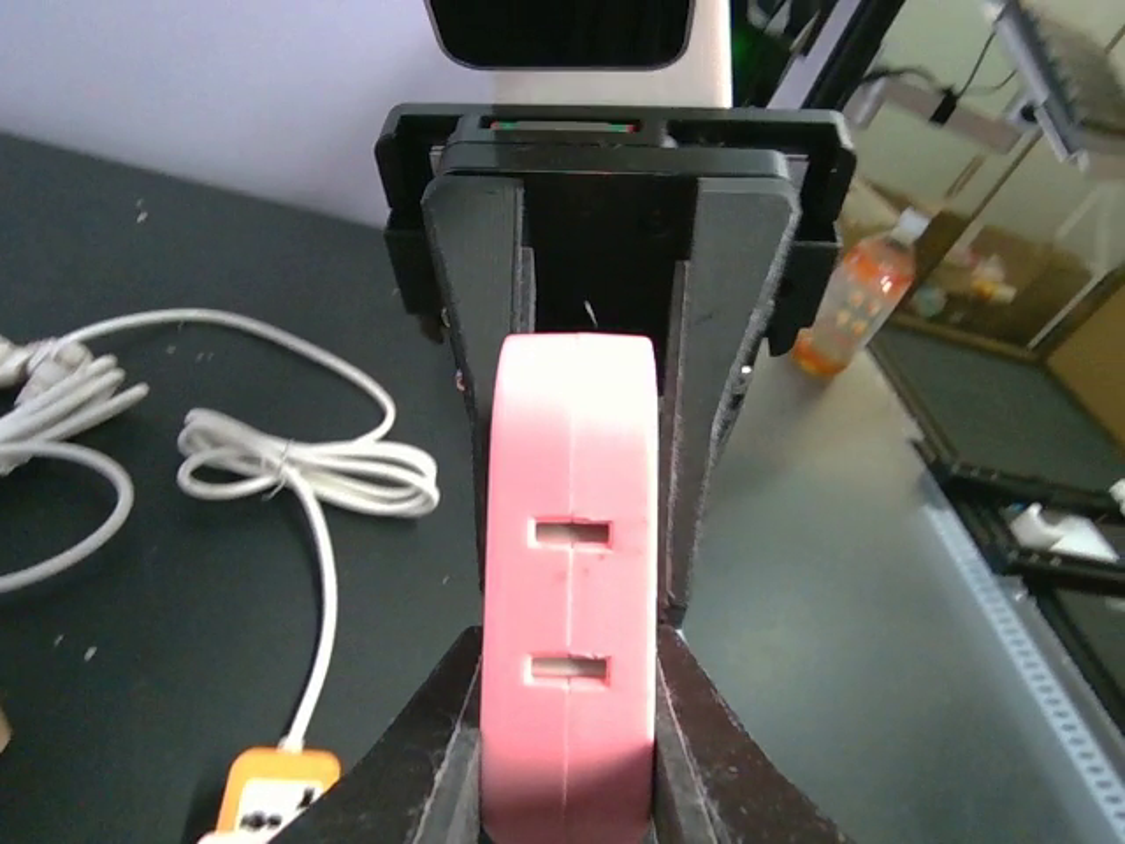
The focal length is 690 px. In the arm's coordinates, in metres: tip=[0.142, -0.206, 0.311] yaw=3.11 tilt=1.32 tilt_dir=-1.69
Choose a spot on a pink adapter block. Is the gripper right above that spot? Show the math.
Pink adapter block: at (568, 672)
Spot straight below the gripper: below the image
Offset right in the image ≈ -0.008 m
Offset up in the image ≈ -0.017 m (as if seen from straight overhead; perspective puts the point's pixel above the landing spot)
Image right, in the arm's axes = (cos(yaw), sin(yaw)) = (cos(3.11), sin(3.11)) = (-1.000, 0.032)
Image up, in the arm's axes = (-sin(yaw), cos(yaw)) = (-0.032, -1.000)
Move = offset right · image right + offset up · image up = -0.008 · (-1.000, 0.032) + (-0.017) · (-0.032, -1.000) = (0.009, 0.017) m
New position = tip + move = (0.142, -0.206) + (0.009, 0.017) = (0.151, -0.189) m
Distance to move = √(0.009² + 0.017²) = 0.019 m
Lined up (within 0.02 m)? 0.019 < 0.02, so yes
